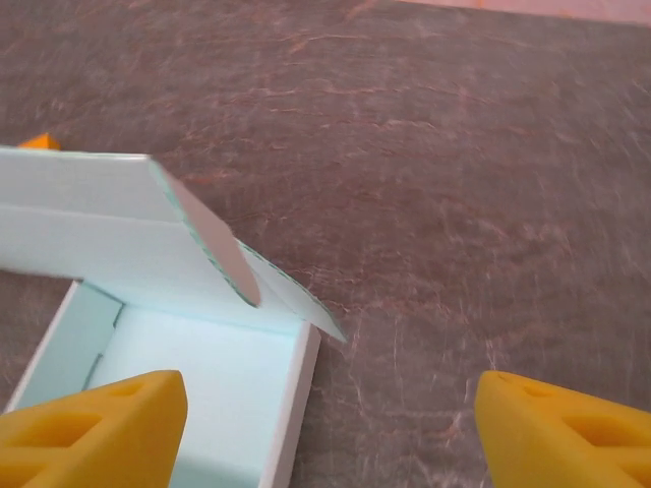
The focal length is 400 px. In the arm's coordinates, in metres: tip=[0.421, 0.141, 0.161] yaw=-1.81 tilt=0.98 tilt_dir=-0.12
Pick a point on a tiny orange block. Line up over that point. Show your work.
Tiny orange block: at (39, 140)
Going straight down, the gripper lands at: (377, 433)
Error right in the image ~ -0.293 m
Error up in the image ~ 0.243 m
Image right, in the arm's axes = (cos(yaw), sin(yaw)) = (cos(-1.81), sin(-1.81)) = (-0.237, -0.972)
Image up, in the arm's axes = (-sin(yaw), cos(yaw)) = (0.972, -0.237)
Move = error right * image right + error up * image up = -0.293 * (-0.237, -0.972) + 0.243 * (0.972, -0.237) = (0.306, 0.227) m
Goal = tip + move = (0.421, 0.141) + (0.306, 0.227) = (0.727, 0.368) m
Length of the move = sqrt(0.306**2 + 0.227**2) = 0.381 m
Lined up before moving (within 0.02 m)? 0.381 >= 0.02, so no
